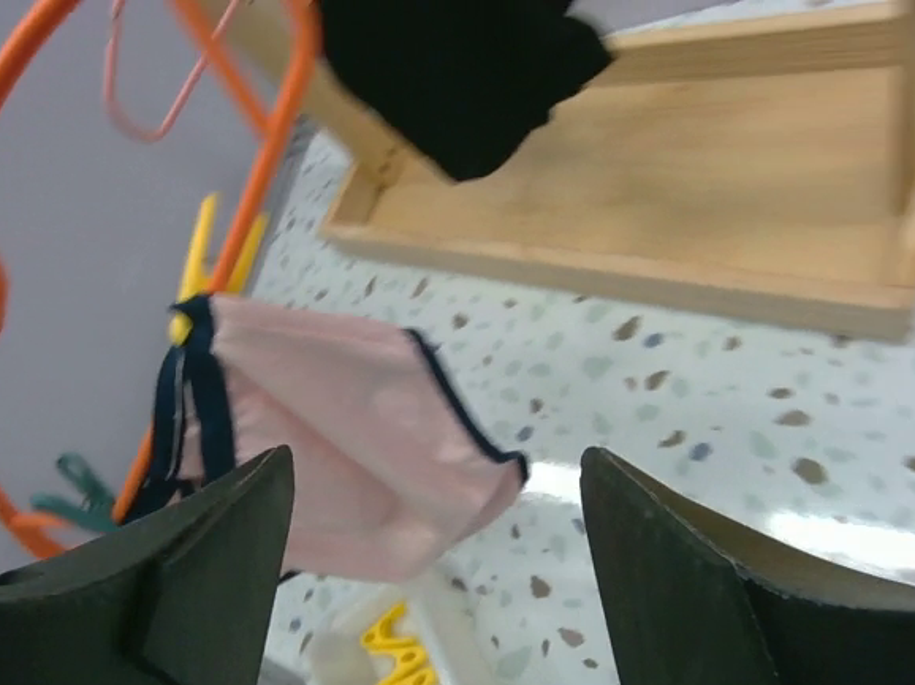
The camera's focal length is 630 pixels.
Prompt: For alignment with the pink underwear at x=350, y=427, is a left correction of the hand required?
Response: yes

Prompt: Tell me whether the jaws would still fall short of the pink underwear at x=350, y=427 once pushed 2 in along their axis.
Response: yes

